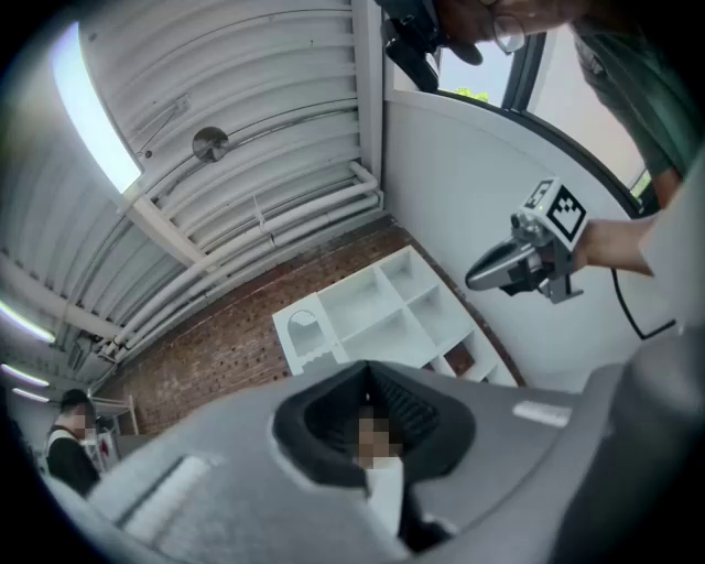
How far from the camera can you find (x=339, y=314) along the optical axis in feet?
3.890

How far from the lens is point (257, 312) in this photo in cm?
130.6

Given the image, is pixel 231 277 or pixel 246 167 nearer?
pixel 246 167

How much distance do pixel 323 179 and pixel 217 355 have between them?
1.884 m

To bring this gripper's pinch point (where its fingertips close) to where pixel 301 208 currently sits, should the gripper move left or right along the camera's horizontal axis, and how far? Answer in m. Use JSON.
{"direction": "left", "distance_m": 0.423}

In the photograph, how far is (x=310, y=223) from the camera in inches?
52.08

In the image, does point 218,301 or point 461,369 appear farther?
point 218,301

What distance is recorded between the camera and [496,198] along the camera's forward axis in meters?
0.695

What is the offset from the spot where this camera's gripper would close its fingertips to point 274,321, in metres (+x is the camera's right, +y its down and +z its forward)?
(-0.503, 0.196, 0.836)

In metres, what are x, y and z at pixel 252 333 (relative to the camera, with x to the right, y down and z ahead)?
(-0.853, 0.438, 1.220)

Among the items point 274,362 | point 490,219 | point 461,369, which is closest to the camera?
point 490,219

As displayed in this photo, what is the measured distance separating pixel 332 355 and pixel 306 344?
0.166m

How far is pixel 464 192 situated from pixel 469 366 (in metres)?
1.156

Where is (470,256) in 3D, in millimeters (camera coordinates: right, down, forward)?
(811, -173, 1027)

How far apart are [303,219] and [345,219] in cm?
38.7

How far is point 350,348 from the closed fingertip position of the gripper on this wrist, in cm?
103.3

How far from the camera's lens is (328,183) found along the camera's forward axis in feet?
4.869

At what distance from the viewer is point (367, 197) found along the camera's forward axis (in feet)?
4.621

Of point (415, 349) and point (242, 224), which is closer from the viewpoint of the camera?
point (415, 349)

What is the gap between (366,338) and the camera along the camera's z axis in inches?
42.58

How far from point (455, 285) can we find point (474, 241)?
0.410 meters

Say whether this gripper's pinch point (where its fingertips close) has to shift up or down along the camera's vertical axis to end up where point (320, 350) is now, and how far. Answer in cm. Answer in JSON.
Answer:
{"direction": "down", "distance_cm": 32.8}

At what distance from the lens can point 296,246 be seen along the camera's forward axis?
1.433 m

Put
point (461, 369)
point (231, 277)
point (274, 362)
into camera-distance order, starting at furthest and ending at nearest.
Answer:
point (231, 277)
point (274, 362)
point (461, 369)

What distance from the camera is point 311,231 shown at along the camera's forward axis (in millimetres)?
1460

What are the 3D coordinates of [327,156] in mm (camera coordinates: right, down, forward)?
(-249, -1113, 1281)

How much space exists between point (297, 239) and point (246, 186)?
2.137ft
